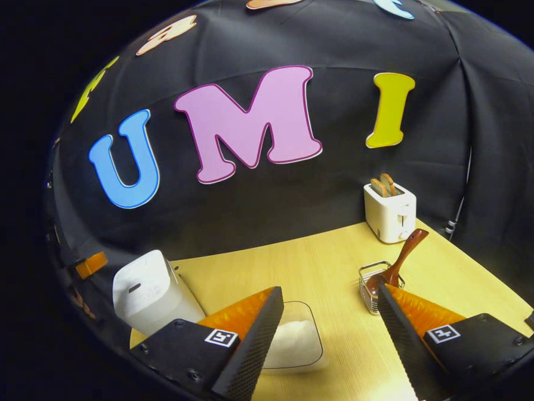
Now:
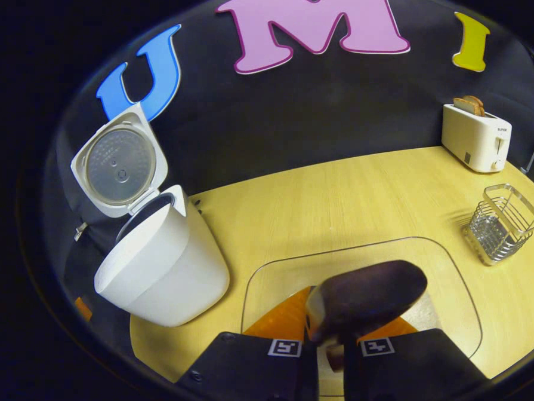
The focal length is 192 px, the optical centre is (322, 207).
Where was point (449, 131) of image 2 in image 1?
[368, 209]
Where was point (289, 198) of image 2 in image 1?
[243, 271]
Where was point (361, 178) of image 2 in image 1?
[293, 256]
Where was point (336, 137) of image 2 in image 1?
[275, 226]
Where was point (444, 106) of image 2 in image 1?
[364, 187]
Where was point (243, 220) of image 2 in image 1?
[212, 286]
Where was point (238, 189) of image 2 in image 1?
[207, 261]
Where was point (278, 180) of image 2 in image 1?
[236, 257]
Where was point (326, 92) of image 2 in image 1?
[263, 197]
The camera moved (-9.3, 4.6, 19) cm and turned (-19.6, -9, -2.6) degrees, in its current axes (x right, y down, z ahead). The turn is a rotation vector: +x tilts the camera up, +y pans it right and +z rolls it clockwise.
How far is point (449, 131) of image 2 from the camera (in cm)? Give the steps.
Same point in image 1: (368, 209)
Lens distortion: too large to triangulate
Depth: about 43.3 cm
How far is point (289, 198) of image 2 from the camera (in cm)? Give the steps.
Same point in image 1: (243, 271)
Lens distortion: too large to triangulate
Depth: about 45.8 cm
